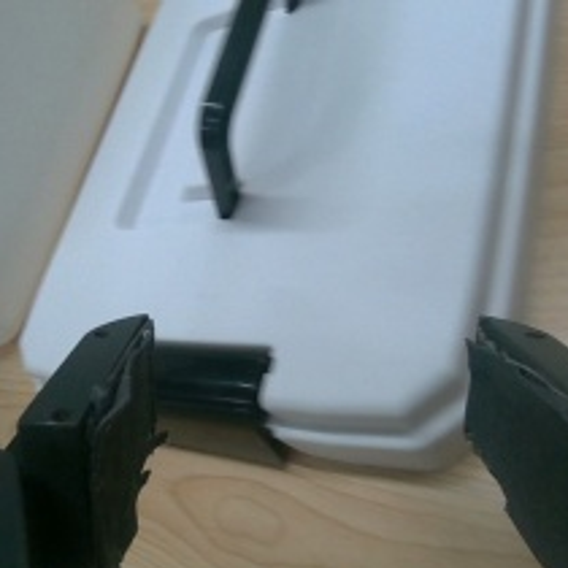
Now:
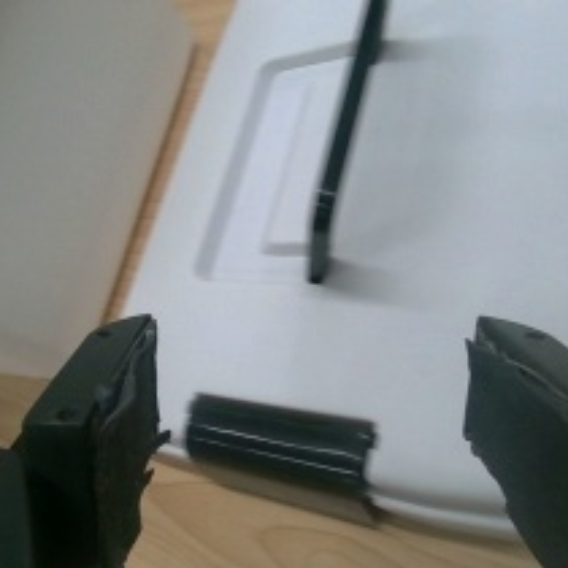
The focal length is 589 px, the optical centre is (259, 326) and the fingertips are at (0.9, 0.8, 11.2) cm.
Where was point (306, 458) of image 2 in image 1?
[203, 392]
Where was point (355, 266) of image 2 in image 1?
[261, 197]
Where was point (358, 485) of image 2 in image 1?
[253, 414]
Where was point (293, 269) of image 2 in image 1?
[206, 209]
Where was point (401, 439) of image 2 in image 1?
[296, 361]
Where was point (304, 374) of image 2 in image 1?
[208, 308]
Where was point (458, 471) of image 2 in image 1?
[359, 391]
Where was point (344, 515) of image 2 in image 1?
[252, 457]
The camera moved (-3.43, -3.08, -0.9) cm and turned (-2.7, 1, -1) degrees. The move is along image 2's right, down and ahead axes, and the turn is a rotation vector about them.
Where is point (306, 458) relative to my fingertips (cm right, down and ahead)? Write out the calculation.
Match in image 1: (203, 392)
Lens distortion: small
Corrected for the turn = (203, 392) rotated by (2.7, -1, 1) degrees = (192, 363)
Shift in x = 192 − 306 = -114 px
Pixels from centre = 192 − 259 = -67 px
Depth = (focal length × move right − pixels from centre × move ahead) / shift = (589 × (-3.43) − (-67) × (-0.9)) / (-114) = (-2020.27 − 60.3) / (-114) = -2080.57 / (-114) = 18.3 cm
Right of the camera = (x − centre x) × depth / focal length = (306 − 259) × 18.3 / 589 = 1.5 cm
Down from the camera = (y − centre y) × depth / focal length = (458 − 326) × 18.3 / 589 = 4.1 cm
From the fingertips = (right, down, depth) − fingertips = (1.5, 4.1, 18.3) − (0.9, 0.8, 11.2) = (0.6, 3.3, 7.1) cm
Is that point where the fingertips would close? no
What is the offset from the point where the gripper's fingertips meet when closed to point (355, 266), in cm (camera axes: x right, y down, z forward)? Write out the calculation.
Match in image 1: (261, 197)
Lens distortion: small
Corrected for the turn = (261, 197) rotated by (2.7, -1, 1) degrees = (253, 168)
Shift in x = 253 − 355 = -102 px
Pixels from centre = 253 − 259 = -6 px
Depth = (focal length × move right − pixels from centre × move ahead) / shift = (589 × (-3.43) − (-6) × (-0.9)) / (-102) = (-2020.27 − 5.4) / (-102) = -2025.67 / (-102) = 19.9 cm
Right of the camera = (x − centre x) × depth / focal length = (355 − 259) × 19.9 / 589 = 3.2 cm
Down from the camera = (y − centre y) × depth / focal length = (266 − 326) × 19.9 / 589 = -2.0 cm
From the fingertips = (right, down, depth) − fingertips = (3.2, -2.0, 19.9) − (0.9, 0.8, 11.2) = (2.3, -2.8, 8.7) cm
Is that point where the fingertips would close? no
